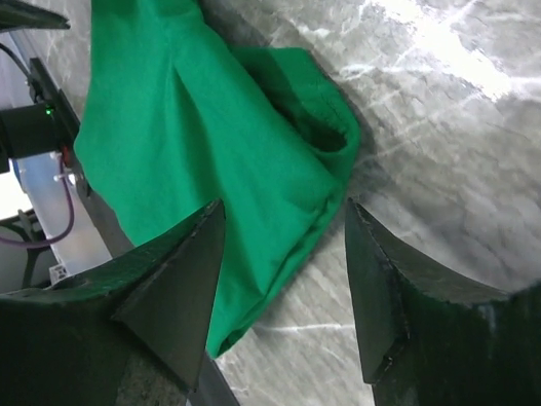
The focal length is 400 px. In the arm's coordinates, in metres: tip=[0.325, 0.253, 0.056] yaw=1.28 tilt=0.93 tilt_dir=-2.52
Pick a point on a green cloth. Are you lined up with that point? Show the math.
Green cloth: pixel (197, 120)
Going straight down, the gripper lands at: (317, 196)
Gap right in the picture ≈ -0.078 m
Gap up in the picture ≈ 0.016 m
Picture right, in the arm's axes = (cos(yaw), sin(yaw)) = (cos(1.28), sin(1.28)) = (0.287, 0.958)
Picture up, in the arm's axes = (-sin(yaw), cos(yaw)) = (-0.958, 0.287)
Move = gap right × picture right + gap up × picture up = -0.078 × (0.287, 0.958) + 0.016 × (-0.958, 0.287) = (-0.038, -0.070) m
Goal = tip + move = (0.325, 0.253) + (-0.038, -0.070) = (0.287, 0.183) m
Length of the move = √((-0.038)² + (-0.070)²) = 0.080 m
Lined up (within 0.02 m)? 0.080 ≥ 0.02, so no
